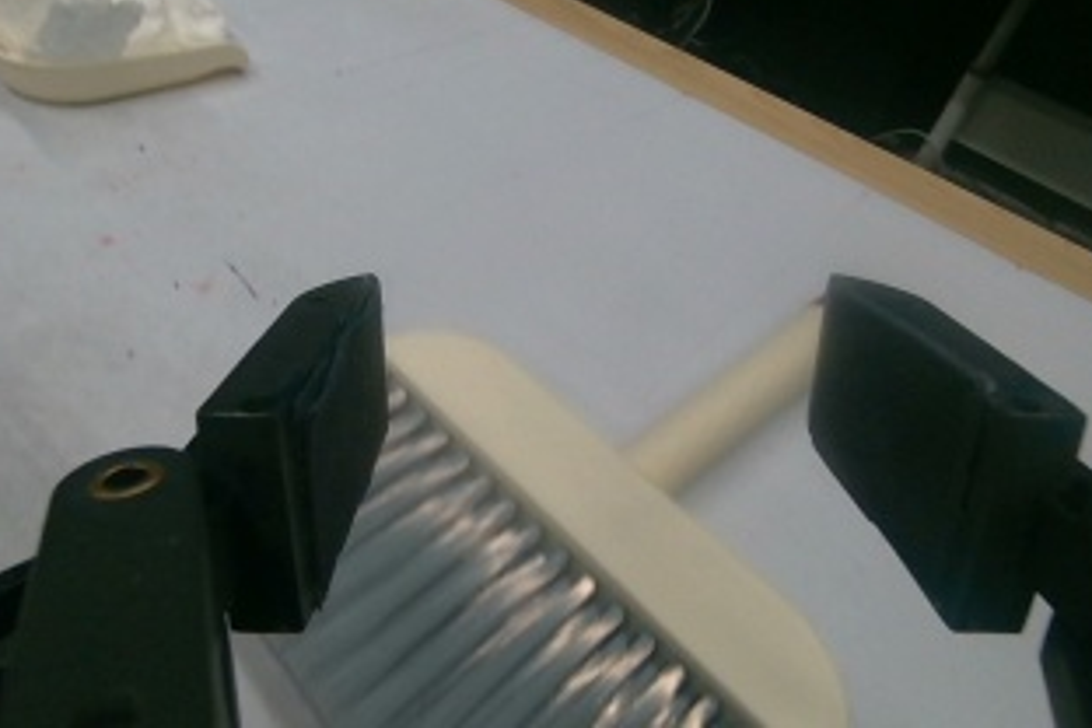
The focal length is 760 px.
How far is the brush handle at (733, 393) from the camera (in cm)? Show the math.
True size: about 2.3 cm
Opposite edges: (719, 375), (758, 425)
Apparent size = sqrt((758 - 719)^2 + (425 - 375)^2) = 63 px
Depth = focal length * true size / apparent size = 760 * 2.3 / 63 = 27.7 cm
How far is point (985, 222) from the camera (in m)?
0.43
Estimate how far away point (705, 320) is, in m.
0.30
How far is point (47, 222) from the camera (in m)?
0.28
